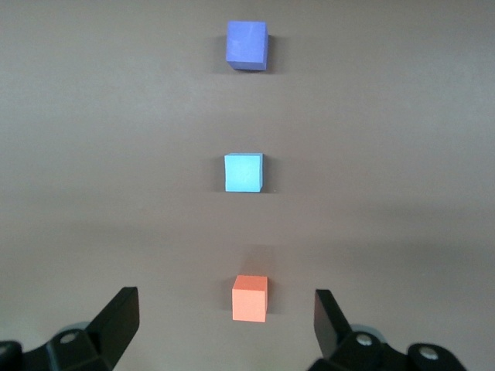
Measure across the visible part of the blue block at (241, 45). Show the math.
Actual size ~ 6.6 cm
Edges: (227, 45), (267, 45)
Size in pixels = 267 - 227 = 40 px
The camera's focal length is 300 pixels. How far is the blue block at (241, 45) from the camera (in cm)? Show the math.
Depth = focal length * actual size / size in pixels = 300 * 6.6 / 40 = 49.5 cm
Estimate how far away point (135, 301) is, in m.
0.149
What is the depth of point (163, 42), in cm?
54.2
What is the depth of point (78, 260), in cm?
64.4
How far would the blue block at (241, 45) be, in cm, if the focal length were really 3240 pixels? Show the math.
Depth = focal length * actual size / size in pixels = 3240 * 6.6 / 40 = 534.6 cm
